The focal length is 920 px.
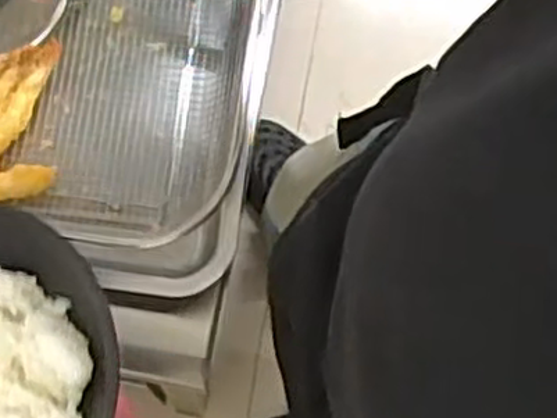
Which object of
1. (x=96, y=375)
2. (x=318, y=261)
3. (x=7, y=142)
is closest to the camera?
(x=96, y=375)

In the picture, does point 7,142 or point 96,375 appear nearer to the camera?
point 96,375

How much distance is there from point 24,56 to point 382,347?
1.347ft

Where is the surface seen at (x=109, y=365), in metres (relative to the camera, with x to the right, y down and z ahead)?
(-0.086, 0.079, 0.467)

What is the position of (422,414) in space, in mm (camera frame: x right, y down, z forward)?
(45, 66, 310)

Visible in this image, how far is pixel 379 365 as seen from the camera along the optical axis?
333mm

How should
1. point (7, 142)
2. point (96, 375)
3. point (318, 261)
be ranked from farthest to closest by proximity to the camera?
point (7, 142) > point (318, 261) > point (96, 375)

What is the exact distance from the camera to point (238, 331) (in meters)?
1.40

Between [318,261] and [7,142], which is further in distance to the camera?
[7,142]

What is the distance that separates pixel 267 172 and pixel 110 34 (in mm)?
724

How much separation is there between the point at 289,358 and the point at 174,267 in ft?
0.40

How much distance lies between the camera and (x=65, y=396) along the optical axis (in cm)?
46.5

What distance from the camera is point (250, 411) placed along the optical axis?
1333mm

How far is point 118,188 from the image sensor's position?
0.66 metres

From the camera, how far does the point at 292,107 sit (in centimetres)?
147.5

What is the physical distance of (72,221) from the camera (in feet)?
2.16

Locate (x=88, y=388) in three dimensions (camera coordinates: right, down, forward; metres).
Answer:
(-0.096, 0.090, 0.465)

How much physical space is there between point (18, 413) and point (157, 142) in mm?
261

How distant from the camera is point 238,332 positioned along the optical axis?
1395mm

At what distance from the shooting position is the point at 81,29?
0.68m

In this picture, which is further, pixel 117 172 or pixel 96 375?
pixel 117 172

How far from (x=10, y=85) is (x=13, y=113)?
0.067 feet

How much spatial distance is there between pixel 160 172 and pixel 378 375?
36.2 centimetres
